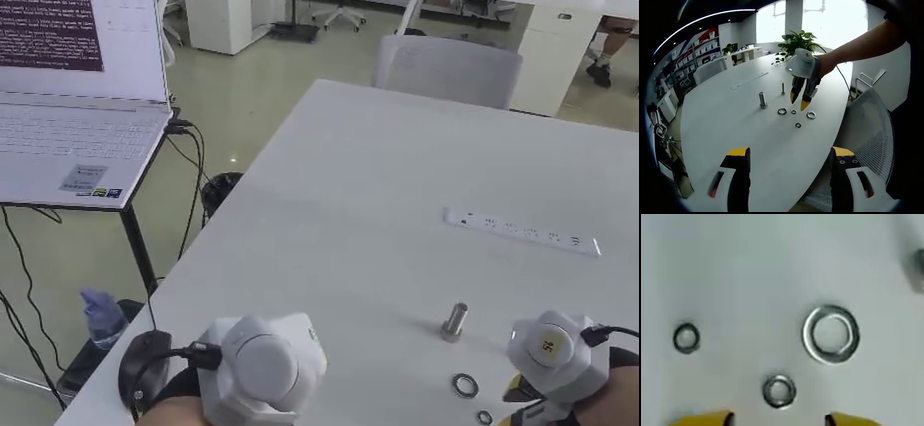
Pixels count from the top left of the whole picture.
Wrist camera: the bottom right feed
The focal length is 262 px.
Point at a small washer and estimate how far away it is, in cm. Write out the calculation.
Location: (777, 390)
Opposite edges: (762, 391), (796, 391)
Span in the image = 796 − 762 = 34 px
Actual span ≈ 1.9 cm
Depth = focal length × actual span ÷ span in the image = 262 × 1.9 ÷ 34 = 14.6 cm
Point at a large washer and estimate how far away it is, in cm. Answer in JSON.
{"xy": [833, 335], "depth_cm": 15.0}
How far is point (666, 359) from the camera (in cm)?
14.8
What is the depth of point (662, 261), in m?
0.17
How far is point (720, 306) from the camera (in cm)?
15.7
